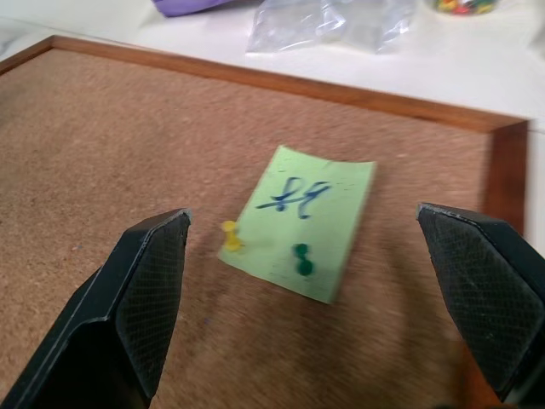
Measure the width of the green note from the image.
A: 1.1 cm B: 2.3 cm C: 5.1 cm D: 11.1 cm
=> C
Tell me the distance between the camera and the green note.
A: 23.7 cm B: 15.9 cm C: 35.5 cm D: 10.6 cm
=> B
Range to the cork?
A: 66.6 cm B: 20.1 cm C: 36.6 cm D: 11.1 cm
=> B
